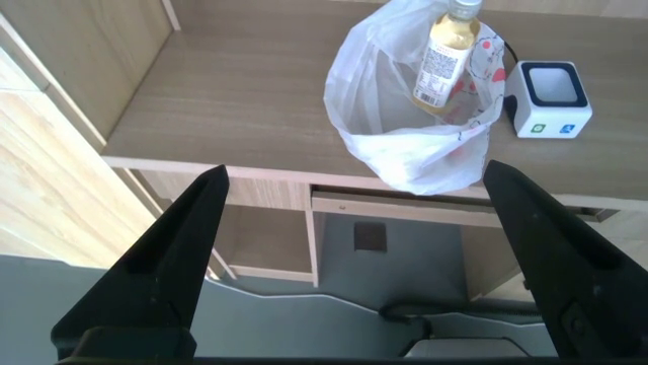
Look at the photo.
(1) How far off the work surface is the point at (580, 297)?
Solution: Relative to the work surface, the height of the point at (580, 297) is 311 millimeters.
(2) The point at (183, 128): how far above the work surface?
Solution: Relative to the work surface, the height of the point at (183, 128) is 0 millimeters.
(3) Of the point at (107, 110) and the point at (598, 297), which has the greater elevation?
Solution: Of the point at (107, 110) and the point at (598, 297), the point at (598, 297) is higher.
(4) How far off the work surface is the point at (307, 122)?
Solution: Relative to the work surface, the height of the point at (307, 122) is 0 millimeters.
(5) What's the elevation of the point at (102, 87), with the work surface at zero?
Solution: Measured up from the work surface, the point at (102, 87) is at 54 millimeters.
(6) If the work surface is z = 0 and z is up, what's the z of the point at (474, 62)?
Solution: Measured up from the work surface, the point at (474, 62) is at 61 millimeters.
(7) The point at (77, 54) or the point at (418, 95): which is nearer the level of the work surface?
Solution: The one that's lower is the point at (418, 95).
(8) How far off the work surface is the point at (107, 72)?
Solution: Measured up from the work surface, the point at (107, 72) is at 62 millimeters.
